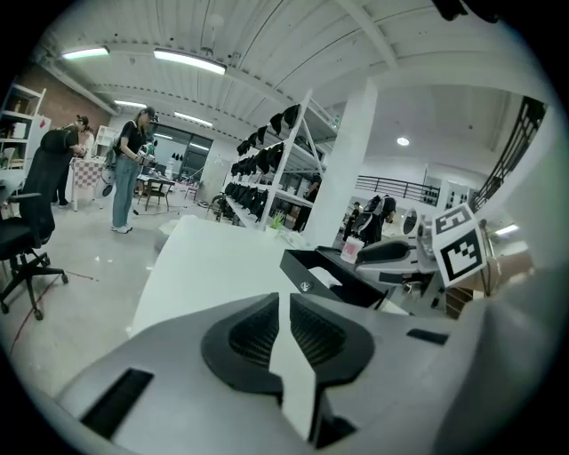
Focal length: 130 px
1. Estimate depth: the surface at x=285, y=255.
35.8 centimetres
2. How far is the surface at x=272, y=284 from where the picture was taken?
28.6 centimetres
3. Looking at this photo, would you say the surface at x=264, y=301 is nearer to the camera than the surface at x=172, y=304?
yep
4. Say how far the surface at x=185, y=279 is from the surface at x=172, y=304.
6.2 centimetres
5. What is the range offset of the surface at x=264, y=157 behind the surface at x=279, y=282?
86.8 centimetres
